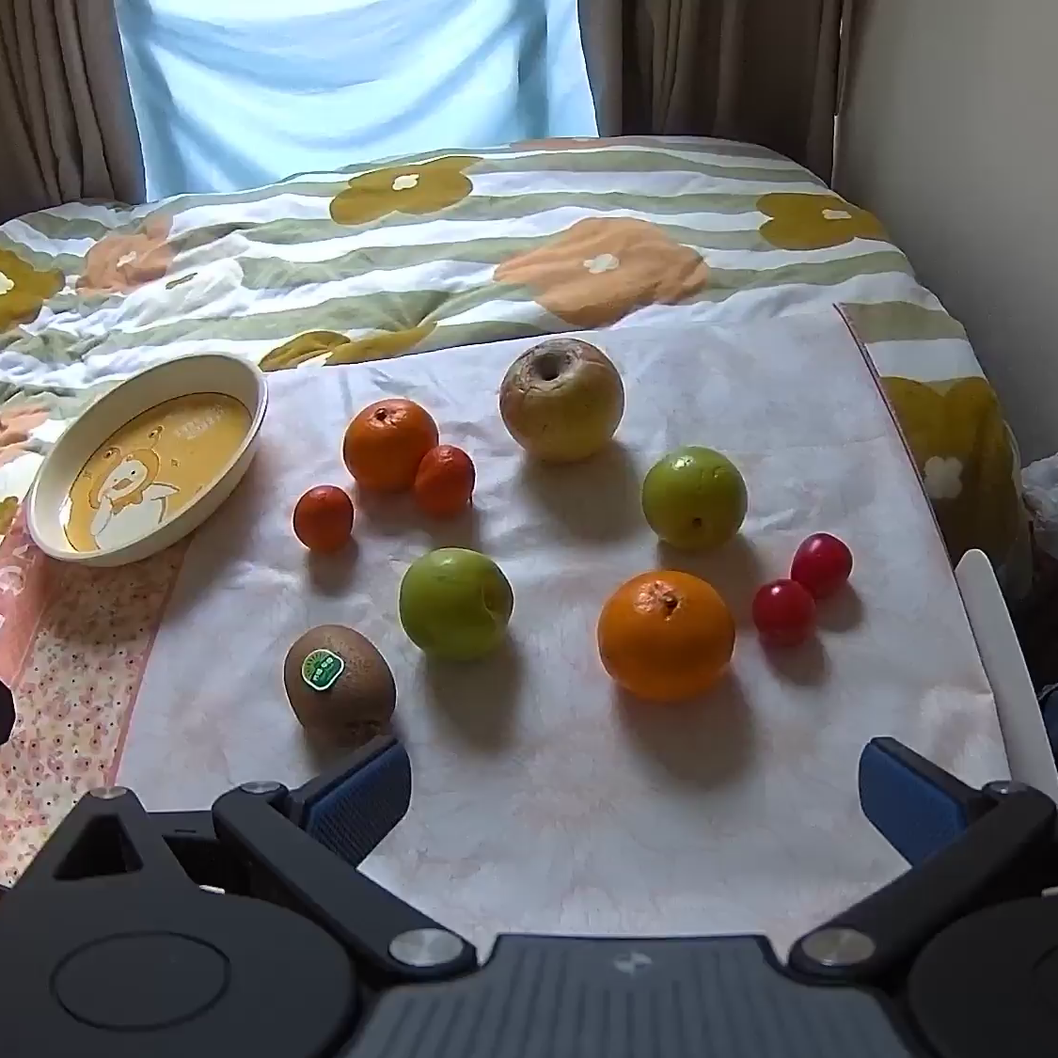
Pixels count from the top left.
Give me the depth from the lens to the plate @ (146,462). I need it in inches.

Close to 16.3 in.

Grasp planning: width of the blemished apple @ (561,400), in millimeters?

The blemished apple @ (561,400): about 71 mm.

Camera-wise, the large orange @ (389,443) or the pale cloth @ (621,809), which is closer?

the pale cloth

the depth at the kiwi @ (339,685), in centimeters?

Around 28.7 cm.

